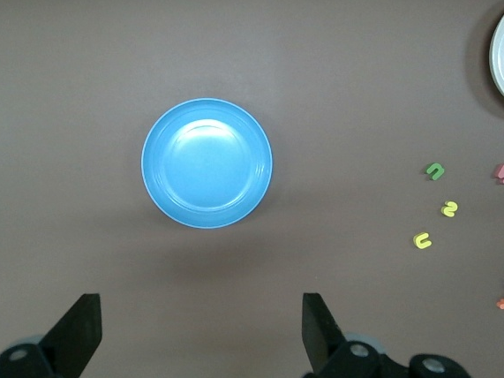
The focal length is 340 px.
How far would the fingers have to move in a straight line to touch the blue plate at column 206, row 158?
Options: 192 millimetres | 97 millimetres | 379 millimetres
379 millimetres

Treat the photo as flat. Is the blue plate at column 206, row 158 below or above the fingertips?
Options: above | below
above

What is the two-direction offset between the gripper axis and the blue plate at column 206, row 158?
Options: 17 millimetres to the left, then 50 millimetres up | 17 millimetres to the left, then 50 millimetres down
17 millimetres to the left, then 50 millimetres up

